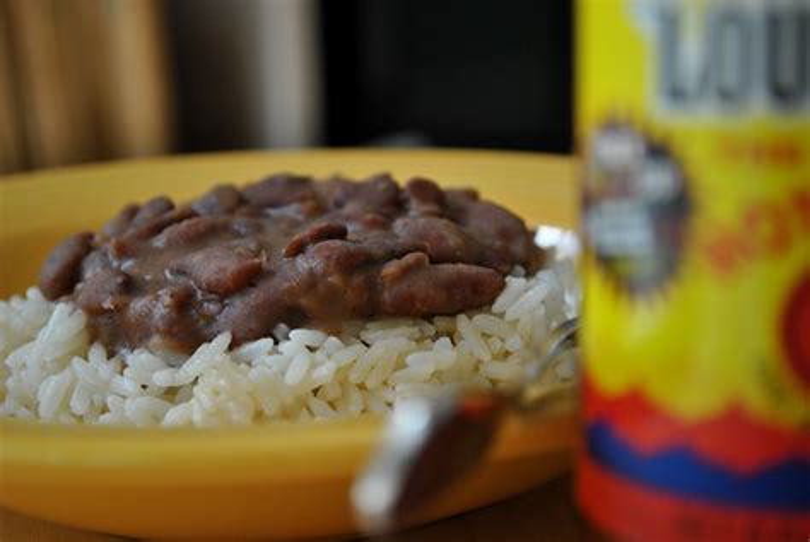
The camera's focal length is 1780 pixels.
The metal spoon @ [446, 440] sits 468 mm from the camera.
